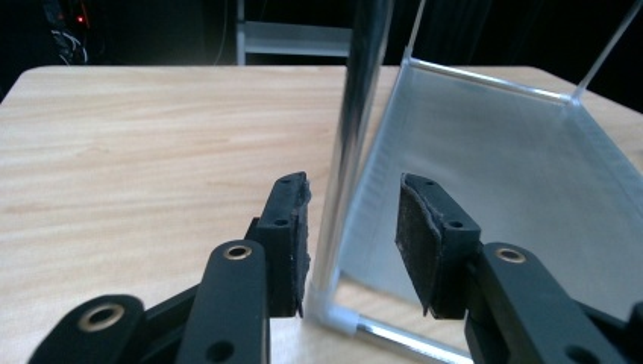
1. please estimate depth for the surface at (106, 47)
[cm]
154.4 cm from the camera.
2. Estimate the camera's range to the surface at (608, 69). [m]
1.056 m.
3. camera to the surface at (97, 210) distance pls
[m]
It's about 0.208 m away.
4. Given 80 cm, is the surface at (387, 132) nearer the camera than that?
yes
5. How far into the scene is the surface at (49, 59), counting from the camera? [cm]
Close to 111.2 cm.
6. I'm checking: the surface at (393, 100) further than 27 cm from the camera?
yes
